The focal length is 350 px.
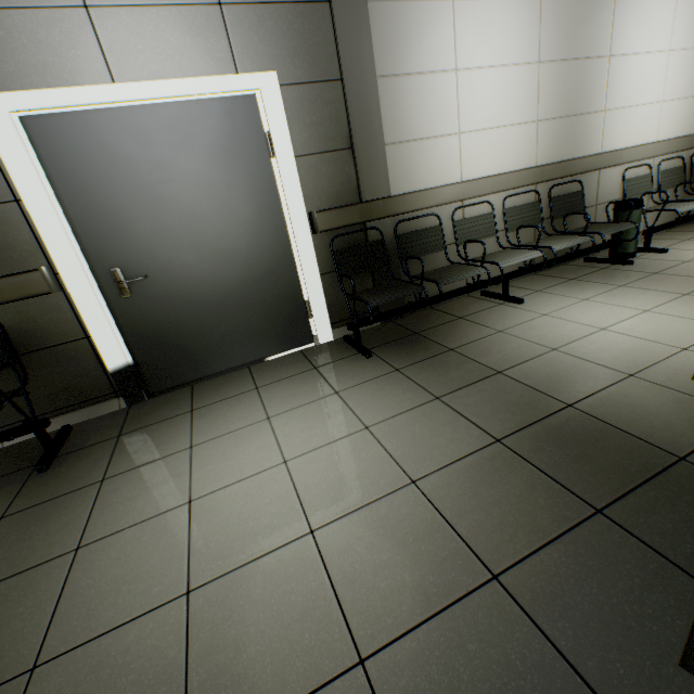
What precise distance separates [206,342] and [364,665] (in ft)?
8.32

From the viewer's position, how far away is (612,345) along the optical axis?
2.38m

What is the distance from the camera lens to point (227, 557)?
1420mm

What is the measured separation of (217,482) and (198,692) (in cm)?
91

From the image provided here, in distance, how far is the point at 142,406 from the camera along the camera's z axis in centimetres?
286

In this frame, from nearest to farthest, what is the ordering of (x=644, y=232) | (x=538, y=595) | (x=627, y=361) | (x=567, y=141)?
(x=538, y=595), (x=627, y=361), (x=567, y=141), (x=644, y=232)

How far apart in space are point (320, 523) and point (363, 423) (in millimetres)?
699

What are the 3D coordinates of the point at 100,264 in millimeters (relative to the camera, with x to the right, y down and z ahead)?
(-1804, -607, 2537)

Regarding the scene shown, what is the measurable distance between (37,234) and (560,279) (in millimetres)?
4729

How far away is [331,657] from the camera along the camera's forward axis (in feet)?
3.43

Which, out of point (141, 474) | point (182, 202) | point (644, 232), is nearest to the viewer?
point (141, 474)

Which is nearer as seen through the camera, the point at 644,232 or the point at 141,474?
the point at 141,474

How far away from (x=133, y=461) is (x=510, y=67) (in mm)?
4591

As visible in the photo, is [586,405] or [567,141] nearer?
[586,405]

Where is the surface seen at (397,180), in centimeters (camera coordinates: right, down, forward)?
(47, -155, 322)

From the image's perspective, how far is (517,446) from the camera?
66.6 inches

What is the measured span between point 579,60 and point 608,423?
3978mm

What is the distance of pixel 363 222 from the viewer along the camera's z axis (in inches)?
125

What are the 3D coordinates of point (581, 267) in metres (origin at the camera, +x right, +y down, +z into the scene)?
(2.79, -0.95, 4.12)

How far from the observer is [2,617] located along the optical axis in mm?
1359

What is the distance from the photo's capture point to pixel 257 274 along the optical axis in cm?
298

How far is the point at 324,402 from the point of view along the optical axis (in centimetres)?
238

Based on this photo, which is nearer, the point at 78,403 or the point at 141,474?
the point at 141,474
